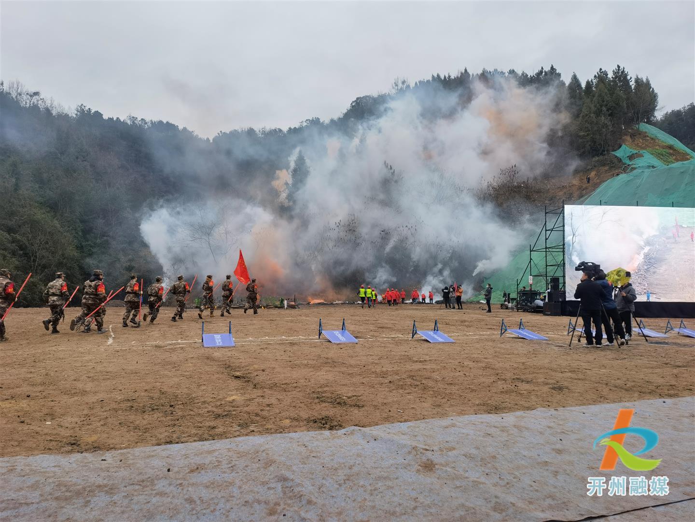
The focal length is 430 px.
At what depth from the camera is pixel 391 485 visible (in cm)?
298

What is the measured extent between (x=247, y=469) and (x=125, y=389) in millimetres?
4140

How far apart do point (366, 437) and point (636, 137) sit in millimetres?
63693

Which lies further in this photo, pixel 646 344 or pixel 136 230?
pixel 136 230

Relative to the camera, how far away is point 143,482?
2.98m

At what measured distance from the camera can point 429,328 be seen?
53.7ft

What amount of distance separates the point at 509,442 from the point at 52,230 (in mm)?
45444

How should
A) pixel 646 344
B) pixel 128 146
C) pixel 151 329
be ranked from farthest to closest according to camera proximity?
1. pixel 128 146
2. pixel 151 329
3. pixel 646 344

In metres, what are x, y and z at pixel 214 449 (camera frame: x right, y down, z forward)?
(-1.13, 1.59, 3.62)

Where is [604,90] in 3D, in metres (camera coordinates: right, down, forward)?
(33.70, -22.35, 56.31)

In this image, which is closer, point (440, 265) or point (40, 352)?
point (40, 352)

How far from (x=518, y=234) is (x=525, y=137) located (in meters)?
17.0

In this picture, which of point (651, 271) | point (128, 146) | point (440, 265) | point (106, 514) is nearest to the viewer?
point (106, 514)

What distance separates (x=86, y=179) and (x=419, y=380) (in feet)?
188

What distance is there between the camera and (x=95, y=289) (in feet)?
45.2

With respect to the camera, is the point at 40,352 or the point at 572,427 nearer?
the point at 572,427

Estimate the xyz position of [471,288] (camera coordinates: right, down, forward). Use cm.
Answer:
(1245, 279, 4312)

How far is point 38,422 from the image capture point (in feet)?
16.0

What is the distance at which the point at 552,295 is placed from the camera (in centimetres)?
2408

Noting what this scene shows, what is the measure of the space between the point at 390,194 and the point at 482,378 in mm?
45606

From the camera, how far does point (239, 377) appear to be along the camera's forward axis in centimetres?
733

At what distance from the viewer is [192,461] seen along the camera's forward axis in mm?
3357

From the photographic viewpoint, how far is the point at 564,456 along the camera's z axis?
3.56m
